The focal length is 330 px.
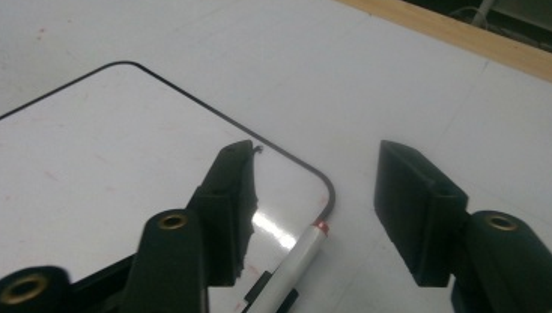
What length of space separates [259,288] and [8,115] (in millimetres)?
203

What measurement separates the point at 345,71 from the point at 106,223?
0.203 m

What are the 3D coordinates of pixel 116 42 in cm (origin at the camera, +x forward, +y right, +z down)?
(28.4, -13.6, -9.7)

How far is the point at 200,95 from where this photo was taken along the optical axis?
0.243m

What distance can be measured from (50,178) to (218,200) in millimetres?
162

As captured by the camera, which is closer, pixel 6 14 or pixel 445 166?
pixel 445 166

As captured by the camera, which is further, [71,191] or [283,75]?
[283,75]

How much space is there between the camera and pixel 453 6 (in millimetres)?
1423

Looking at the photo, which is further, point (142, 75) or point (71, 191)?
point (142, 75)

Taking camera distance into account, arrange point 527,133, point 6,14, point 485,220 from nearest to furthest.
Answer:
point 485,220, point 527,133, point 6,14

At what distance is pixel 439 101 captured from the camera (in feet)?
0.808

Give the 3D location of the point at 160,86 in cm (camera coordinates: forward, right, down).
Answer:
(24.4, -8.5, -5.1)

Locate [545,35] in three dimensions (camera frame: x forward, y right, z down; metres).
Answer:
(1.251, 1.073, -0.483)

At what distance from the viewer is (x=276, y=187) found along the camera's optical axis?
0.188 m

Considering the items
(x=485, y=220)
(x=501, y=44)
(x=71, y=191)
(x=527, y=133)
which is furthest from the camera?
(x=501, y=44)

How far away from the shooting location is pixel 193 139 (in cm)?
21.0

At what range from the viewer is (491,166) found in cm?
20.6

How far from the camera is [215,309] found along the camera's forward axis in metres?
0.144

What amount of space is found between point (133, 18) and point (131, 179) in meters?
0.195

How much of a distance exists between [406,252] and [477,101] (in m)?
0.215

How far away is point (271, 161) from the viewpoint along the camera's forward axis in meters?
0.200

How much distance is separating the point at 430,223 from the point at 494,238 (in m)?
0.014

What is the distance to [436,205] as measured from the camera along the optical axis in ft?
0.235
